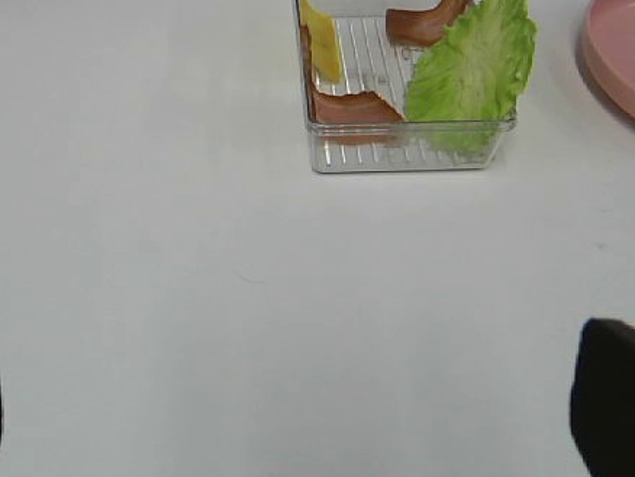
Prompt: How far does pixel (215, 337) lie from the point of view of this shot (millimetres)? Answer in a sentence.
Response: Measured from the camera, pixel (215, 337) is 398 mm away.

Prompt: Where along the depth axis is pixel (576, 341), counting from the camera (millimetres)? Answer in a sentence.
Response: Looking through the camera, pixel (576, 341) is about 412 mm away.

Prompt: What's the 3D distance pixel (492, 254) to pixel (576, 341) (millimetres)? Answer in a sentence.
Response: Taking depth into account, pixel (492, 254) and pixel (576, 341) are 68 mm apart.

